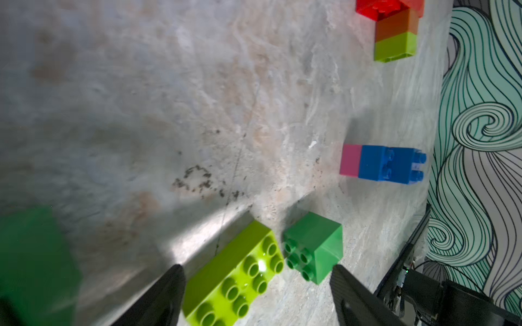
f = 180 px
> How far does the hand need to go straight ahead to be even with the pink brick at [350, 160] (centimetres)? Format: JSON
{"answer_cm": 11}
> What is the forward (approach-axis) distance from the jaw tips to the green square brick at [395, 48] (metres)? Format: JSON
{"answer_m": 0.17}
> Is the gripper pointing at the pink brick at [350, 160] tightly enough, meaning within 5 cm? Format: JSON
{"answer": false}
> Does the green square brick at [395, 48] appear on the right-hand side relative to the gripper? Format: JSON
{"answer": true}
